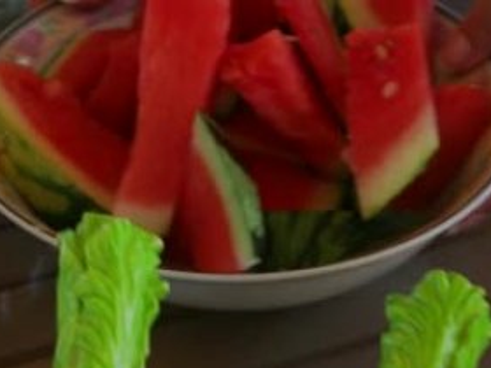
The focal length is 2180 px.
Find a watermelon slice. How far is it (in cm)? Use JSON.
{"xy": [388, 113], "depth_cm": 98.9}
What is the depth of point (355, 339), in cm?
102.3
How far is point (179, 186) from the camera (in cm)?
99.6
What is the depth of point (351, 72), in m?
1.009
